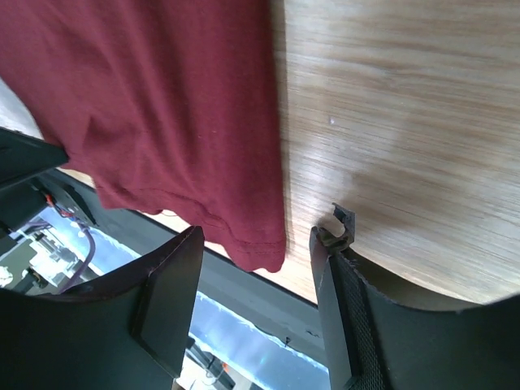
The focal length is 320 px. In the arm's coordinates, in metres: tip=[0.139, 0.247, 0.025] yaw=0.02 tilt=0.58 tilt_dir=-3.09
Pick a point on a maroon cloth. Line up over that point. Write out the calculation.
Maroon cloth: at (154, 91)
Going straight down, the gripper lands at: (263, 223)
Gap right in the picture ≈ -0.054 m
Gap up in the picture ≈ 0.053 m
Picture right, in the arm's axes = (cos(yaw), sin(yaw)) = (cos(0.02), sin(0.02)) = (1.000, 0.020)
Picture up, in the arm's axes = (-sin(yaw), cos(yaw)) = (-0.020, 1.000)
Move = gap right * picture right + gap up * picture up = -0.054 * (1.000, 0.020) + 0.053 * (-0.020, 1.000) = (-0.055, 0.052) m
Goal = tip + move = (0.139, 0.247) + (-0.055, 0.052) = (0.084, 0.299) m
Length of the move = sqrt((-0.055)^2 + 0.052^2) = 0.076 m
Already lined up (within 0.02 m)? 0.076 >= 0.02, so no
